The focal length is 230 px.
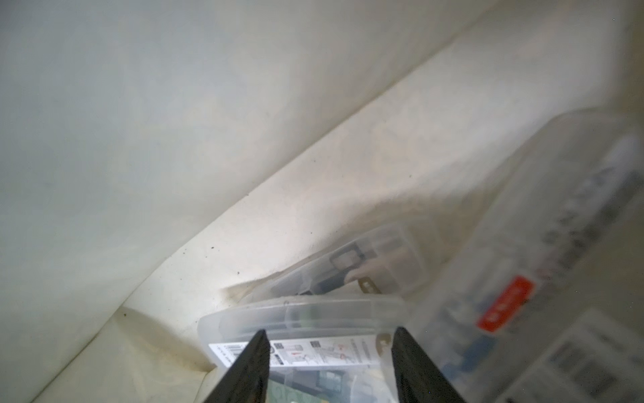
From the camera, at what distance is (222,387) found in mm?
65

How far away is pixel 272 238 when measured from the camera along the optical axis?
15.4 centimetres

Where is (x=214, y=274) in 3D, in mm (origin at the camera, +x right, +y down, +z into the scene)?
(-81, 46, 167)

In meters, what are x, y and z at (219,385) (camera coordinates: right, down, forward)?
(-0.030, 0.048, 0.066)

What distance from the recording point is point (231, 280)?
0.165 m

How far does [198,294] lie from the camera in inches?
6.92

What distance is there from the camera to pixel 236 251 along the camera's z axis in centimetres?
15.9

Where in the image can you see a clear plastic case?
(302, 317)

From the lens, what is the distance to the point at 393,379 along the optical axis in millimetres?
132

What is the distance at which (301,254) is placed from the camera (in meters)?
0.153

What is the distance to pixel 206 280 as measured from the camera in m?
0.170
